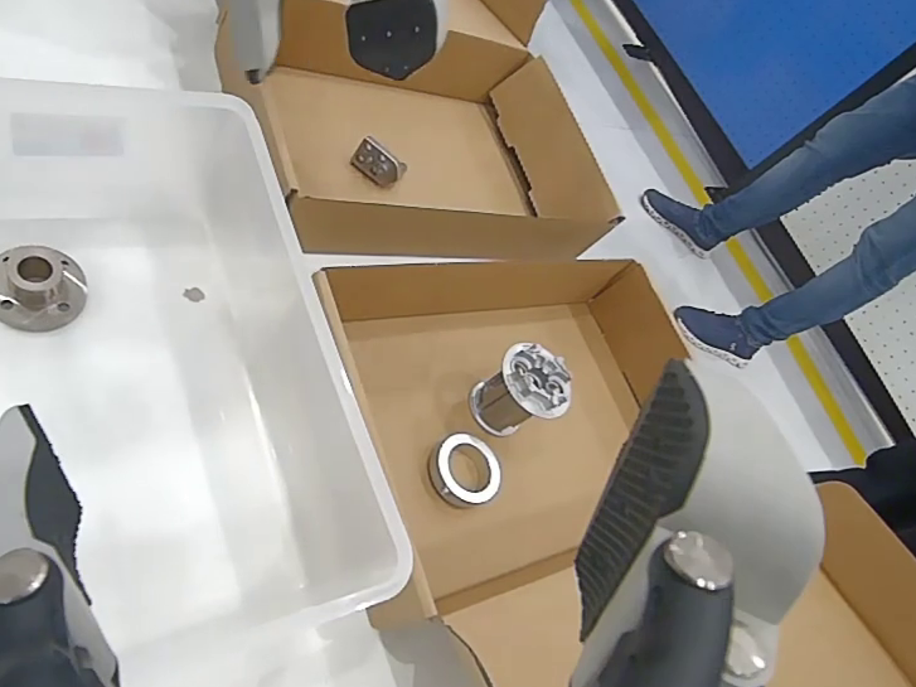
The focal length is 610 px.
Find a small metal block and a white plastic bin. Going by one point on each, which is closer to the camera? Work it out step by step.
Small metal block: pixel (371, 160), depth ≈ 50.7 cm
White plastic bin: pixel (197, 410), depth ≈ 36.1 cm
Compare the depths: 36.1 < 50.7
Closer: white plastic bin
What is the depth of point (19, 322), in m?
0.336
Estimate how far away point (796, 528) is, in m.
0.078
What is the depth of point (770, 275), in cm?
195.6
